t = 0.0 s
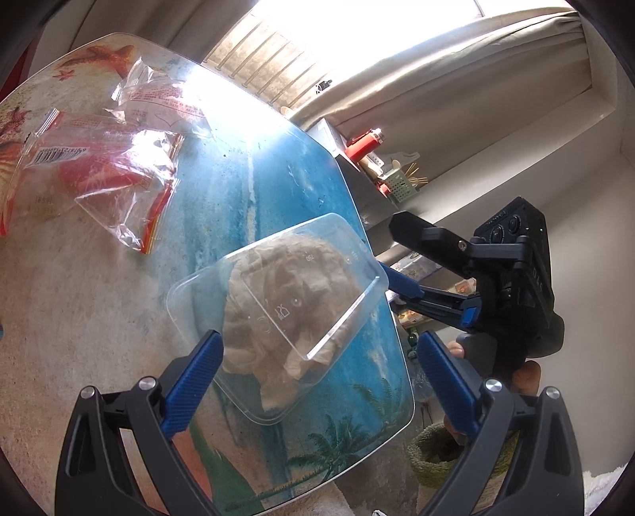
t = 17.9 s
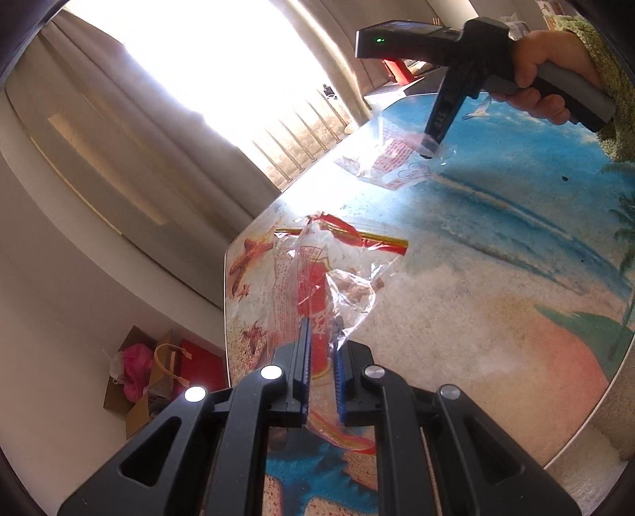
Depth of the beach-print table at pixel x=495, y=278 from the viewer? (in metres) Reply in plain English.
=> The distance from the camera to the beach-print table at pixel x=495, y=278 comes out to 0.138 m.
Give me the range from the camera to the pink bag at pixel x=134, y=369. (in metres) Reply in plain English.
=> The camera depth at the pink bag at pixel x=134, y=369 is 0.777 m.
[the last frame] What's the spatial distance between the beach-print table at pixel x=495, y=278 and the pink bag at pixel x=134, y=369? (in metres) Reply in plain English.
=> The segment joining the beach-print table at pixel x=495, y=278 and the pink bag at pixel x=134, y=369 has a length of 1.205 m.
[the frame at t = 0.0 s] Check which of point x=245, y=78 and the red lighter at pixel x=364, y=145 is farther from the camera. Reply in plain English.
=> Of point x=245, y=78 and the red lighter at pixel x=364, y=145, the more distant from the viewpoint is point x=245, y=78.
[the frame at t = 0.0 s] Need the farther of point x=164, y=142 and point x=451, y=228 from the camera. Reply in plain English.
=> When point x=164, y=142 and point x=451, y=228 are compared by camera distance, the farther is point x=451, y=228.
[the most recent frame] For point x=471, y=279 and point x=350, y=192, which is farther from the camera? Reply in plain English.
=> Of point x=471, y=279 and point x=350, y=192, the more remote from the camera is point x=350, y=192.
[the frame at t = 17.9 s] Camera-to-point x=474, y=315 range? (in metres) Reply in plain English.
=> The range from the camera to point x=474, y=315 is 0.136 m.
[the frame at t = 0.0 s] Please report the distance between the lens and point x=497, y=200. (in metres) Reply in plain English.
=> From the lens, point x=497, y=200 is about 1.091 m away.
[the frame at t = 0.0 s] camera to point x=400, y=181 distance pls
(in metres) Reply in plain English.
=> Judging by eye, point x=400, y=181 is 1.184 m from the camera.
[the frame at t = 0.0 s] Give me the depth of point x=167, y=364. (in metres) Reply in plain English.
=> Judging by eye, point x=167, y=364 is 0.113 m from the camera.
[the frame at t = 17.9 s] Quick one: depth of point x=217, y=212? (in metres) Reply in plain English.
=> From the lens, point x=217, y=212 is about 1.026 m away.
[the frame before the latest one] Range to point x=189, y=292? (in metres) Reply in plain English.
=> The z-distance from the camera to point x=189, y=292 is 0.147 m.
